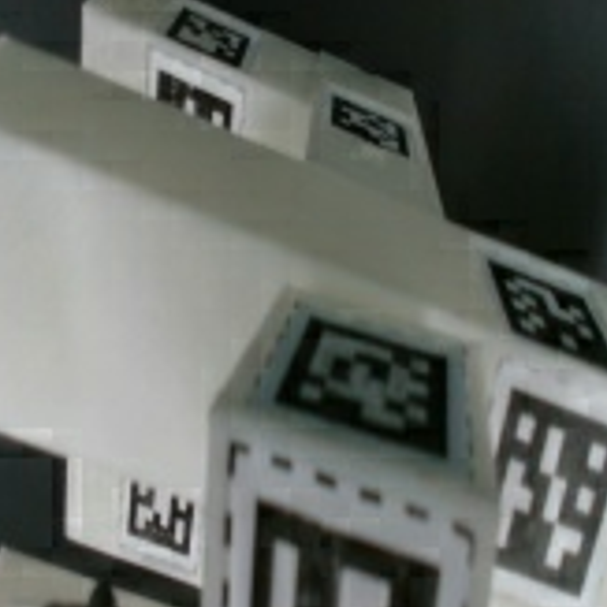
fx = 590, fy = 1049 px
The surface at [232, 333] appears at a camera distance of 0.096 m.
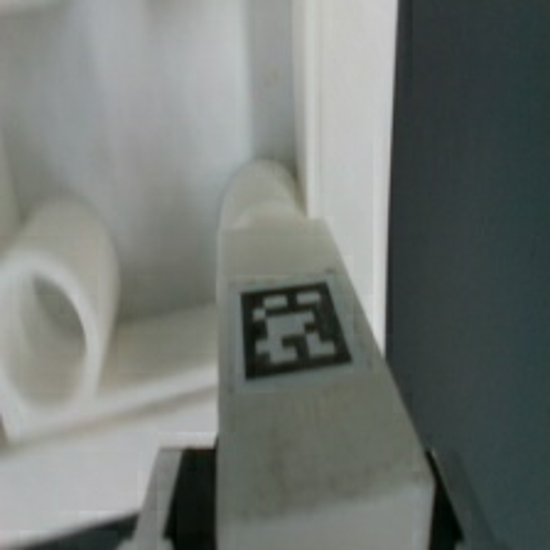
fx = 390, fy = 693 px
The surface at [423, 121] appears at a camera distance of 0.142 m.
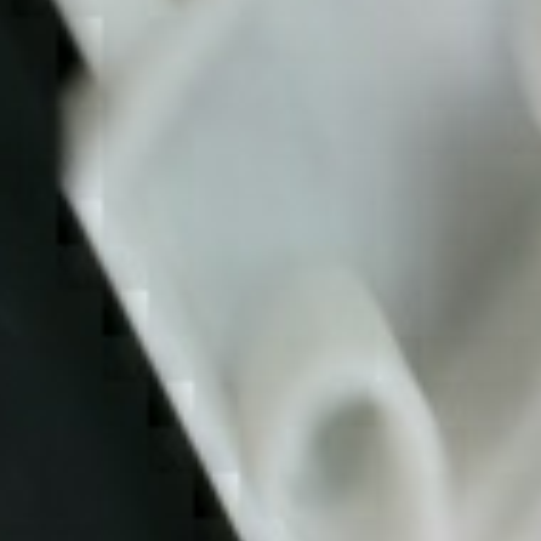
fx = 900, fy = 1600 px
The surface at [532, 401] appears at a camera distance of 0.164 m.
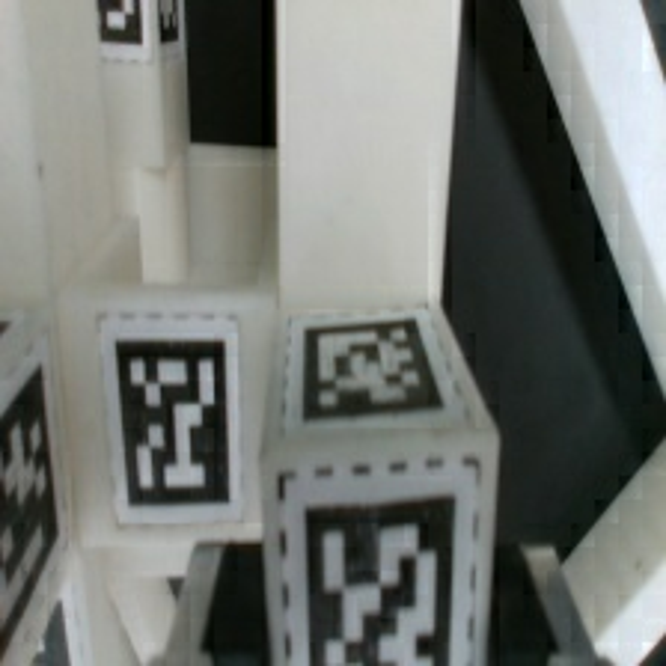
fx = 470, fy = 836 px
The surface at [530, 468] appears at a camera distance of 0.215 m.
